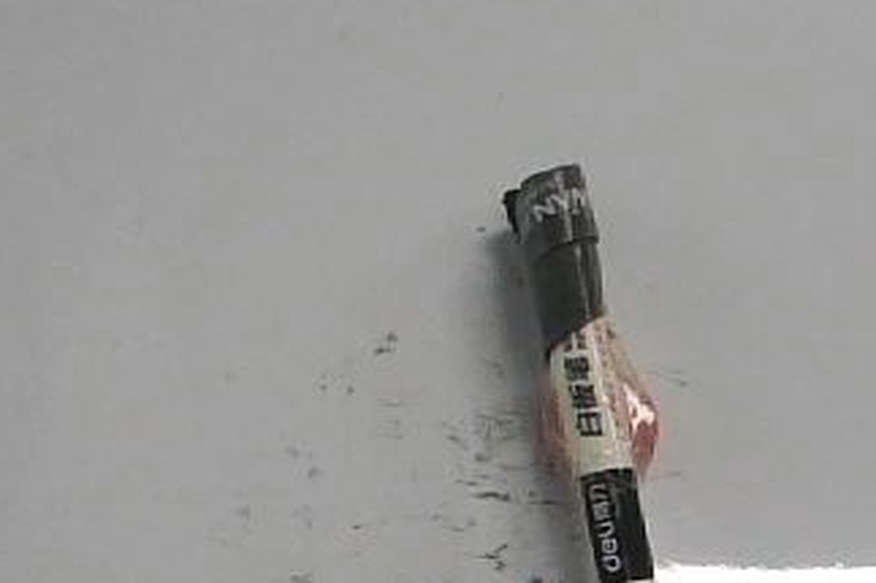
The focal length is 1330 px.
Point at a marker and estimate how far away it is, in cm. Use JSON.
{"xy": [595, 399], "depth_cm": 32.7}
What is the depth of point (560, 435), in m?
0.34
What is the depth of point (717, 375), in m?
0.36
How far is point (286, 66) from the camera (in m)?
0.37
